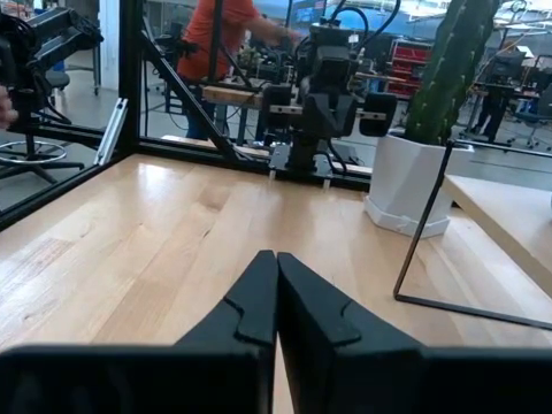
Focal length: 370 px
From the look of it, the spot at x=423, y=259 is 0.527 meters from the camera.
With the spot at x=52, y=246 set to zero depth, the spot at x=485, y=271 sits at 0.119 meters.
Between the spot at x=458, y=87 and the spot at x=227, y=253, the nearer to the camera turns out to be the spot at x=227, y=253.
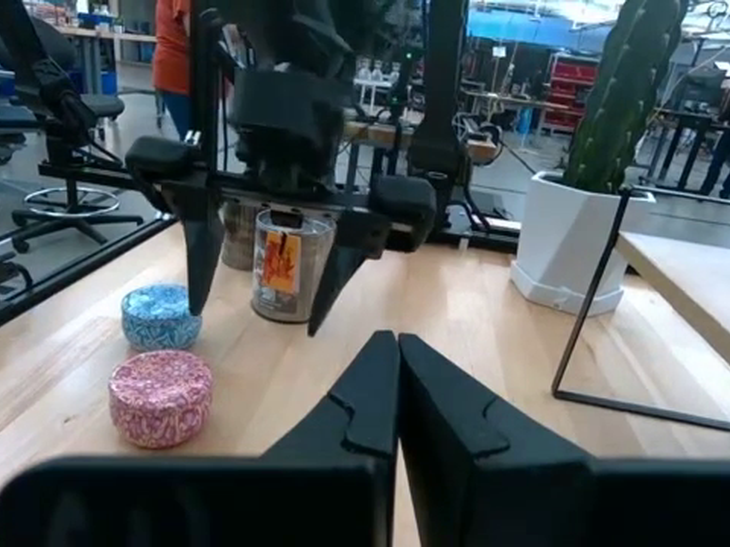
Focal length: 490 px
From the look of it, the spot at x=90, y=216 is 2.821 meters from the camera.
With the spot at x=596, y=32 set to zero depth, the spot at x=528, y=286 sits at -2.895 meters.
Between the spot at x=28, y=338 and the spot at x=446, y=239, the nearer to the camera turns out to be the spot at x=28, y=338.
